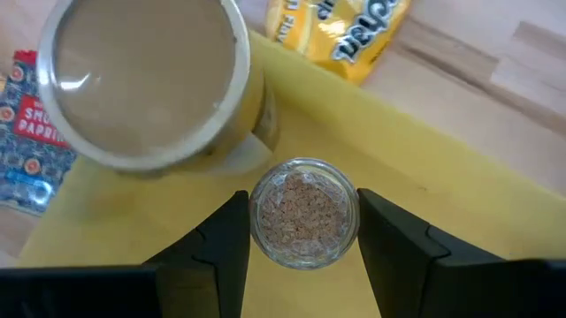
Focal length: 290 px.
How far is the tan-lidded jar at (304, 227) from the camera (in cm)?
9.5
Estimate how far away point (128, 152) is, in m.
0.073
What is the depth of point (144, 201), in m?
0.185
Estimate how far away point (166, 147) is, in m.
0.073
